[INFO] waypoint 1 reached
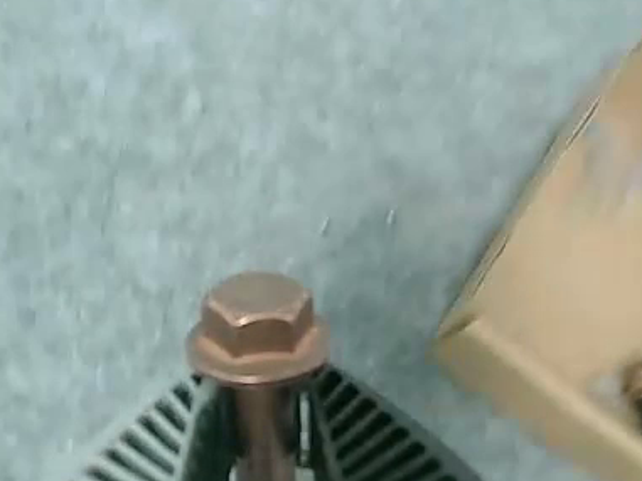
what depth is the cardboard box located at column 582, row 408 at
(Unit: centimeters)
23.3 cm
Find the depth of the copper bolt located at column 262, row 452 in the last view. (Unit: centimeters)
11.5 cm
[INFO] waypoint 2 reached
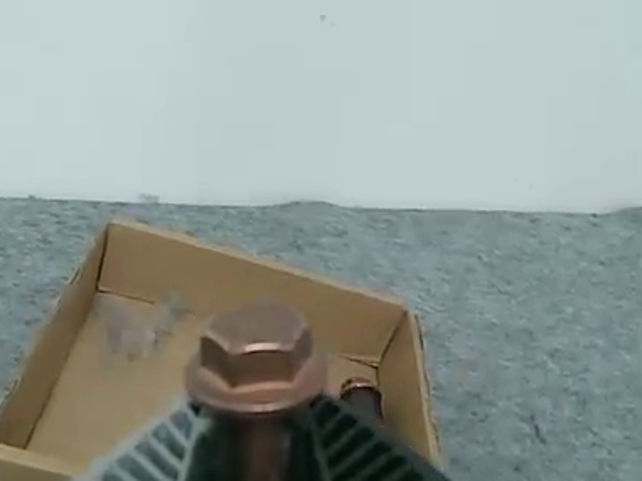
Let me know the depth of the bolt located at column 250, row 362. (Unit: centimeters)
11.2 cm
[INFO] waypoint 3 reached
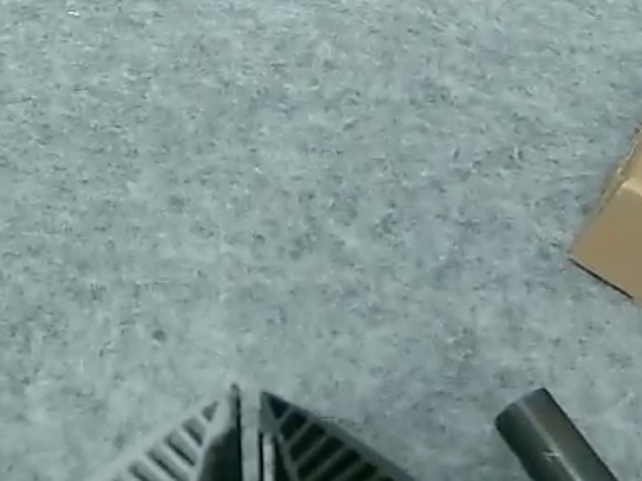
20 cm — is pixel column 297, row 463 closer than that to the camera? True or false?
true
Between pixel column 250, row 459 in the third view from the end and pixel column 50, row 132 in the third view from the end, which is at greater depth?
pixel column 50, row 132 in the third view from the end
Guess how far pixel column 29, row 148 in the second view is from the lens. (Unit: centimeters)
52.1 cm
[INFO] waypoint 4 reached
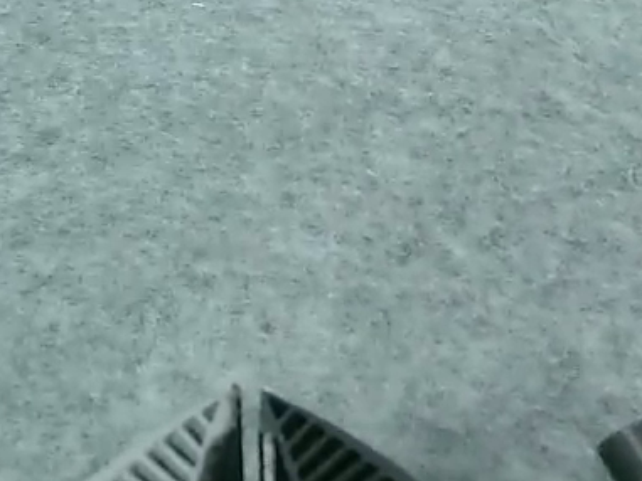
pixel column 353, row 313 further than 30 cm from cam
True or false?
false
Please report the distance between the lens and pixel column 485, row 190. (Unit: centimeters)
24.0 cm
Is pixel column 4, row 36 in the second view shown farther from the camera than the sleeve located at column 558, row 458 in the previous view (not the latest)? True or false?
true
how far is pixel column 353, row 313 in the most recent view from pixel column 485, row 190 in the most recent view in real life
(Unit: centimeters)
6.3 cm
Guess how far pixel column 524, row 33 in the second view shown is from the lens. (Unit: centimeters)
63.1 cm
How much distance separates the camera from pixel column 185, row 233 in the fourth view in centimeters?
21.1 cm
